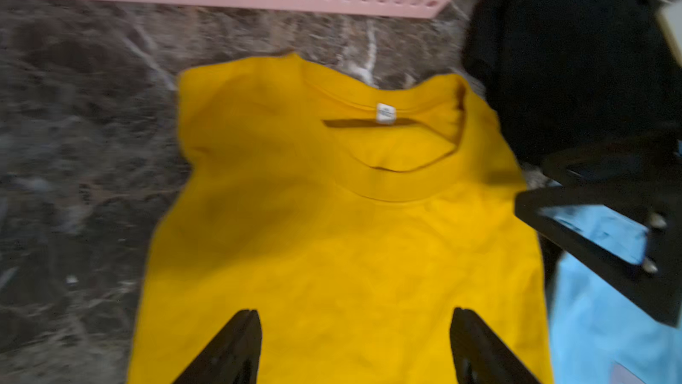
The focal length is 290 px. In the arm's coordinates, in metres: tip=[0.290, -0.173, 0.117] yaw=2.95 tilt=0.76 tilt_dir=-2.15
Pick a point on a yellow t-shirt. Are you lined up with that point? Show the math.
Yellow t-shirt: at (340, 222)
Spot straight below the gripper: (307, 279)
Gap right in the picture ≈ 0.020 m
Gap up in the picture ≈ 0.032 m
Picture right, in the arm's axes = (cos(yaw), sin(yaw)) = (cos(2.95), sin(2.95)) = (-0.982, 0.190)
Picture up, in the arm's axes = (-sin(yaw), cos(yaw)) = (-0.190, -0.982)
Move = gap right × picture right + gap up × picture up = 0.020 × (-0.982, 0.190) + 0.032 × (-0.190, -0.982) = (-0.026, -0.028) m
Target = tip + move = (0.290, -0.173) + (-0.026, -0.028) = (0.264, -0.201) m
Length of the move = √((-0.026)² + (-0.028)²) = 0.038 m
Lined up (within 0.02 m)? 0.038 ≥ 0.02, so no
